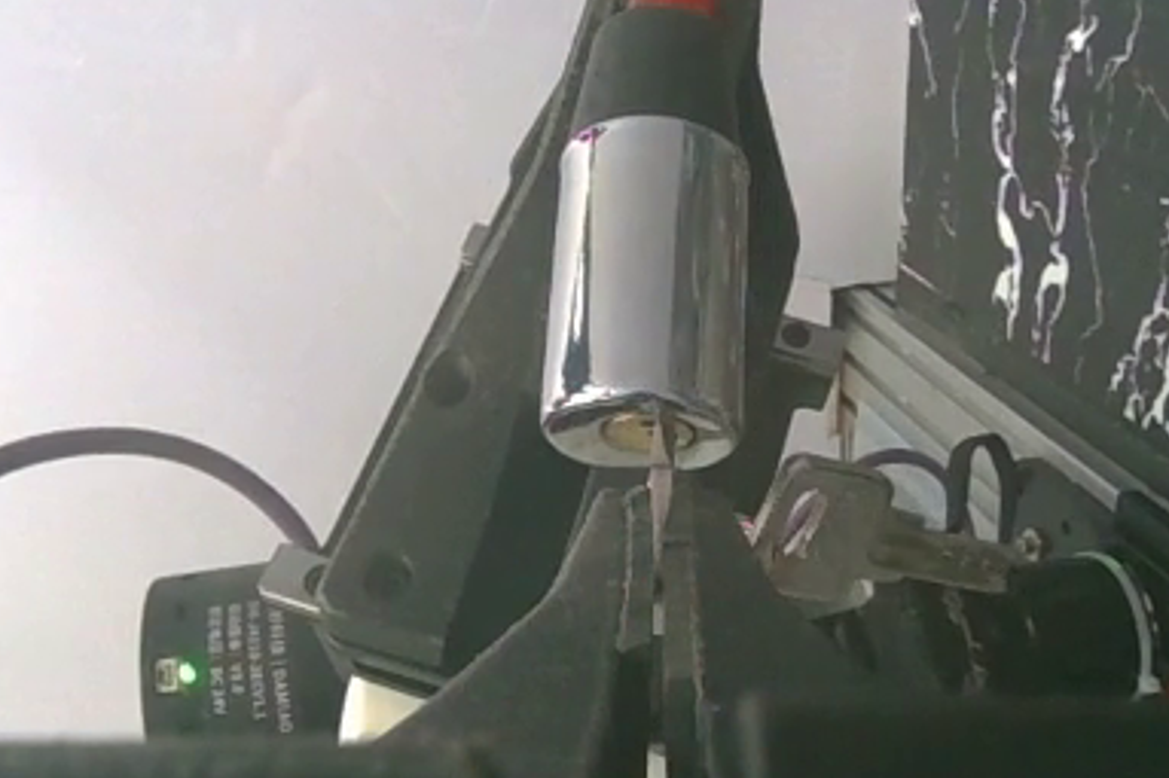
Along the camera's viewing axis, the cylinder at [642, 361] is 15 cm out.
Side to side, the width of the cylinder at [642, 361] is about 2 cm.
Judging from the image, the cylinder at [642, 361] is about 4 cm long.
